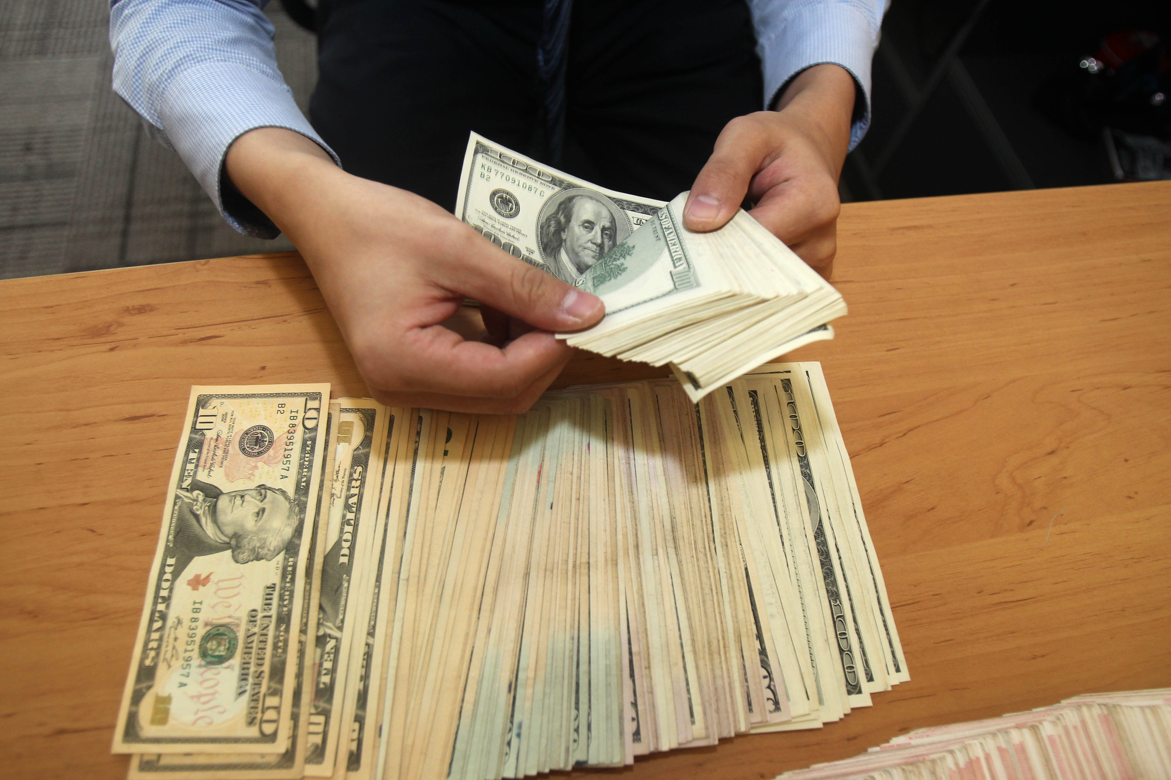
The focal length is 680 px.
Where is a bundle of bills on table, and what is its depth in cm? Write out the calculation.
Location: (501, 586)
Edges: (144, 615), (870, 550)
Size in pixels = √((870 - 144)² + (615 - 550)²) = 729 px
Physical size ≈ 28.6 cm
Distance from the camera = focal length · physical size / size in pixels = 680 · 28.6 / 729 = 26.7 cm
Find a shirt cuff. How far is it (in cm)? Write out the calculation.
Location: (223, 121)
Edges: (207, 62), (256, 236)
Size in pixels = √((256 - 207)² + (236 - 62)²) = 181 px
Physical size ≈ 7.9 cm
Distance from the camera = focal length · physical size / size in pixels = 680 · 7.9 / 181 = 29.7 cm
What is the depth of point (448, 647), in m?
0.254
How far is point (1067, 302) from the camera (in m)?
0.351
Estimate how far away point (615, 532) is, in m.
0.274
